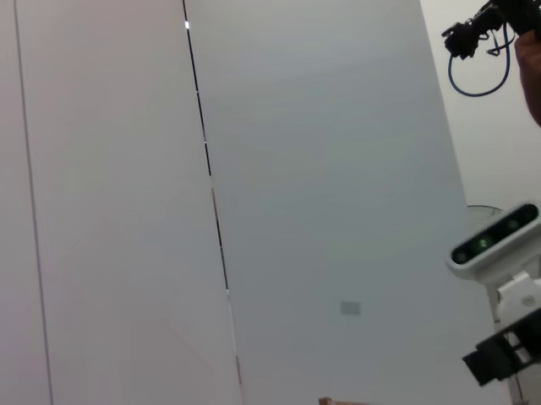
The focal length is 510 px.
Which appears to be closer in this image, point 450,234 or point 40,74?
point 40,74

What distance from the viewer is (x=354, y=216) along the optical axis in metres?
0.84

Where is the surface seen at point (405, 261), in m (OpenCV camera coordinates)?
(0.220, 0.089, 0.811)

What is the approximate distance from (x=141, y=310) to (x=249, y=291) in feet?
0.86

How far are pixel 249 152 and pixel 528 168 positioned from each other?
1.93 meters

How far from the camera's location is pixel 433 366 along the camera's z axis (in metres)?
0.79

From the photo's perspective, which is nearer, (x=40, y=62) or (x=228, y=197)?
(x=40, y=62)

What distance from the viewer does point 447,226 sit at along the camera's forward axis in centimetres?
79.5

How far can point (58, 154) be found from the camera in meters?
0.57

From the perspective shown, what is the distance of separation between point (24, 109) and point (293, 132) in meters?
0.45

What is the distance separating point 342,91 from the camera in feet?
2.79

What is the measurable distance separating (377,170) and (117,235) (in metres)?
0.42

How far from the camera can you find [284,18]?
885mm

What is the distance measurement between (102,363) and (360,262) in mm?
428

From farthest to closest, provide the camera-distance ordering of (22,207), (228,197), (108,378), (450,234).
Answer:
(228,197), (450,234), (108,378), (22,207)

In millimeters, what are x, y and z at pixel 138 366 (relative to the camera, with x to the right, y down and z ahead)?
(-156, 199, 637)

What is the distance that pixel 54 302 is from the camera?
53.0 centimetres

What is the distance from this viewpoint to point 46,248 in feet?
1.75

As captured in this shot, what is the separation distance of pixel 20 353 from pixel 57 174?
0.19m

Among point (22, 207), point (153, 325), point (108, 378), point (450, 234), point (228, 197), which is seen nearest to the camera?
point (22, 207)

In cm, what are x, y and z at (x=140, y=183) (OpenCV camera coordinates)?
(-17.1, -2.9, 70.9)

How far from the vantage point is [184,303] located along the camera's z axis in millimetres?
764

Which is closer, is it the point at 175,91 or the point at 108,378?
the point at 108,378
